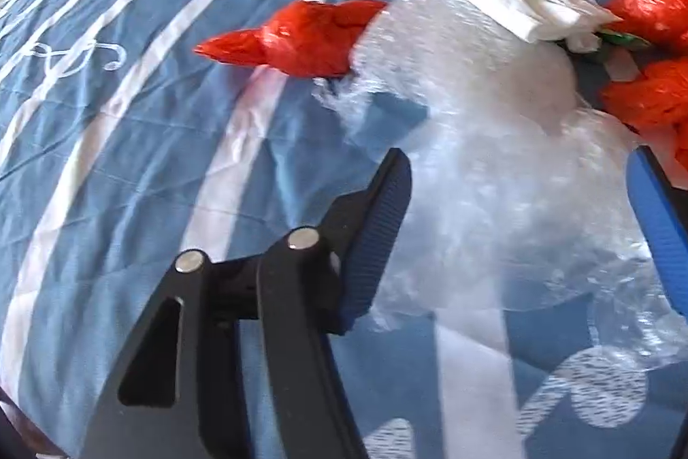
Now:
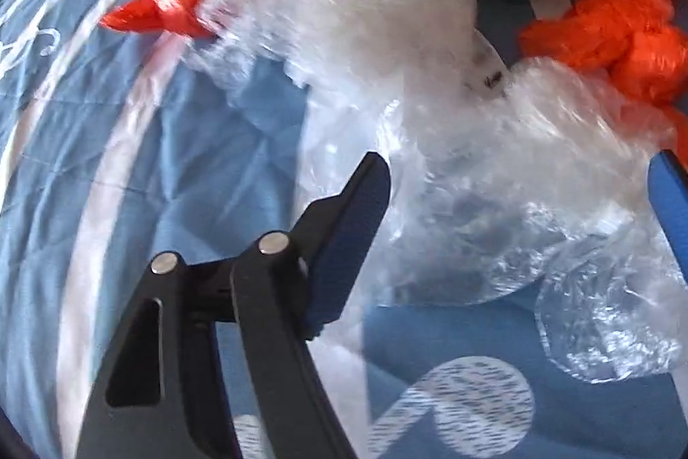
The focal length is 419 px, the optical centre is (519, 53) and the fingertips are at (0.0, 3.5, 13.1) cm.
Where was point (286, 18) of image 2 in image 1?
[411, 70]
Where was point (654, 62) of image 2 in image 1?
out of view
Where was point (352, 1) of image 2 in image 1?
[473, 59]
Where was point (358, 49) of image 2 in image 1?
[481, 101]
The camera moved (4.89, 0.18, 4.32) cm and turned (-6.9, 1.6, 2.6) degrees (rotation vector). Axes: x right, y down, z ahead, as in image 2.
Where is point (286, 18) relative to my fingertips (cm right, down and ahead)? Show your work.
In image 1: (411, 70)
Lens distortion: too large to triangulate
Estimated depth ≈ 16.8 cm
Right of the camera ≈ -10.6 cm
Down from the camera ≈ -1.6 cm
Offset = (right, down, depth) - fingertips = (-10.6, -1.6, 16.8) - (0.0, 3.5, 13.1) = (-10.6, -5.1, 3.7) cm
If I closed now, would that point be between the fingertips? no
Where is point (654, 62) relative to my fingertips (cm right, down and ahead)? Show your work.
In image 1: out of view, so can't triangulate
Estimated depth ≈ 19.4 cm
Right of the camera ≈ 6.4 cm
Down from the camera ≈ 0.4 cm
Offset = (right, down, depth) - fingertips = (6.4, 0.4, 19.4) - (0.0, 3.5, 13.1) = (6.4, -3.1, 6.3) cm
If I closed now, would that point be between the fingertips? no
